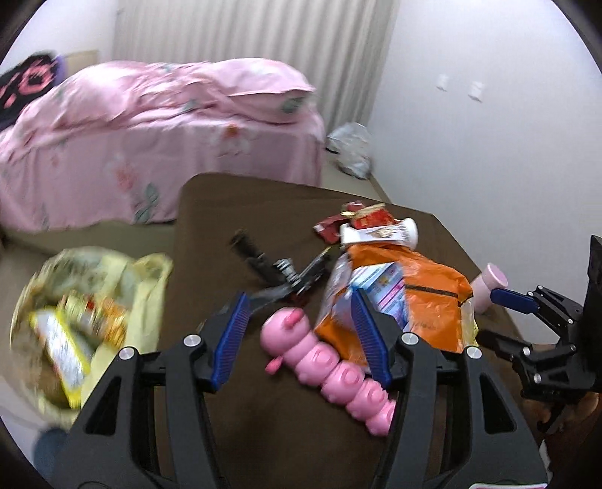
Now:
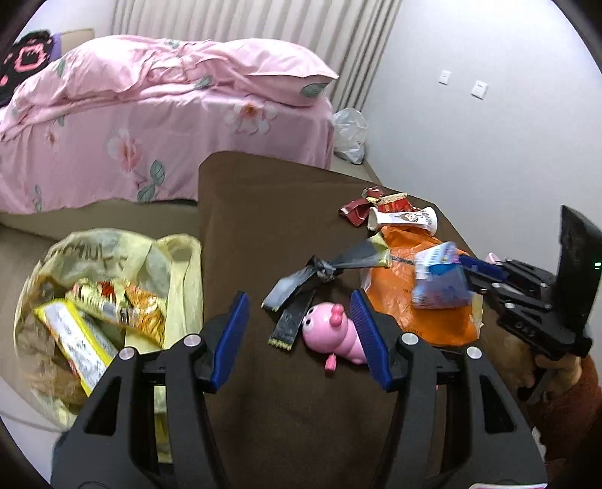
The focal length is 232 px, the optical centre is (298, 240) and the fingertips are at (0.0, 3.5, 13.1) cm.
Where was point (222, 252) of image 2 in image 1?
[190, 271]
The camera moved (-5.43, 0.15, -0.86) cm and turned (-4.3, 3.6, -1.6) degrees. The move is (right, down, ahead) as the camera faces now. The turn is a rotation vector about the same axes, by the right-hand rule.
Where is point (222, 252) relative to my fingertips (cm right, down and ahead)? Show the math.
Same point in image 1: (190, 271)
Lens distortion: too large to triangulate
Depth by eye ≈ 20.6 cm
Right of the camera ≈ -7.0 cm
Down from the camera ≈ 1.1 cm
Offset = (right, down, depth) − fingertips = (-7.0, 1.1, 20.6) − (0.0, 3.5, 13.1) = (-7.0, -2.4, 7.5) cm
Between the fingers? no
